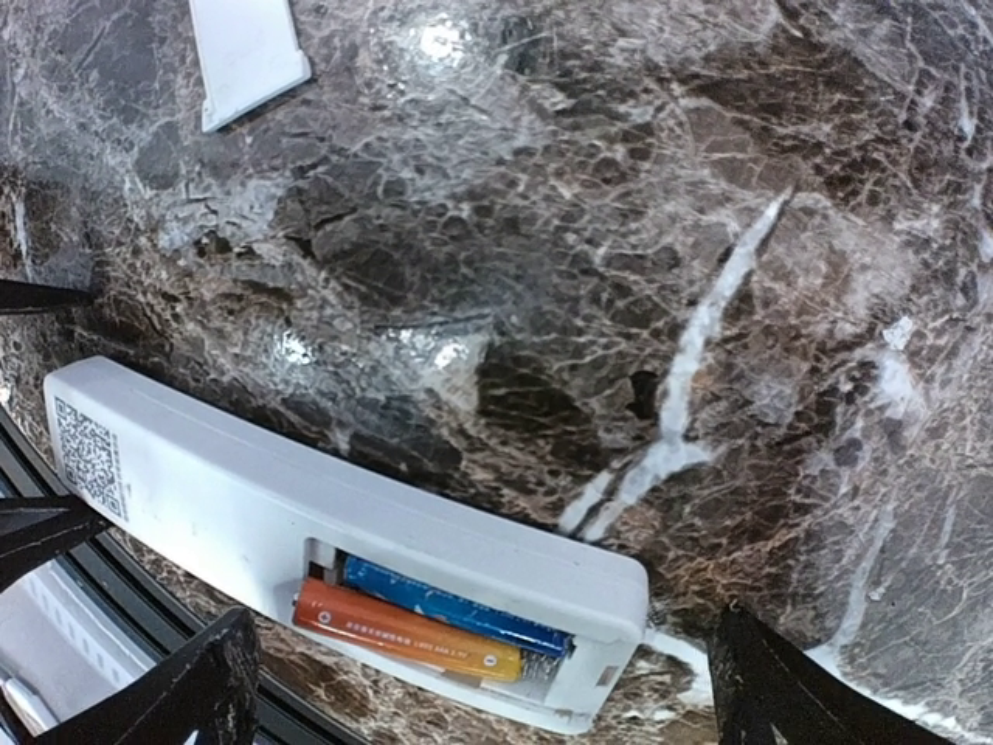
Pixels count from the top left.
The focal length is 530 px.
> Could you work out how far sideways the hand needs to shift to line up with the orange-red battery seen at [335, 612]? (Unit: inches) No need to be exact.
1 inch to the left.
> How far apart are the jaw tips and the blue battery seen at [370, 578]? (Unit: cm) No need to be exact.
3 centimeters.
